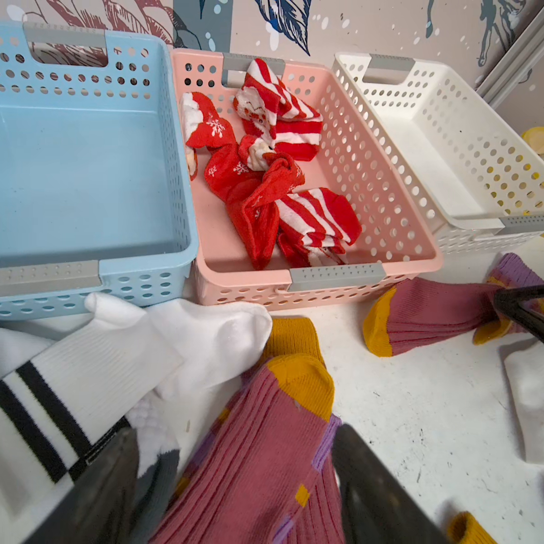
- the pink basket at (x=353, y=167) horizontal side vs hand: right
- the pink basket at (x=353, y=167) camera depth: 14.1 inches
- gripper-frame up/down to the pink basket at (x=353, y=167): up: 0.9 inches
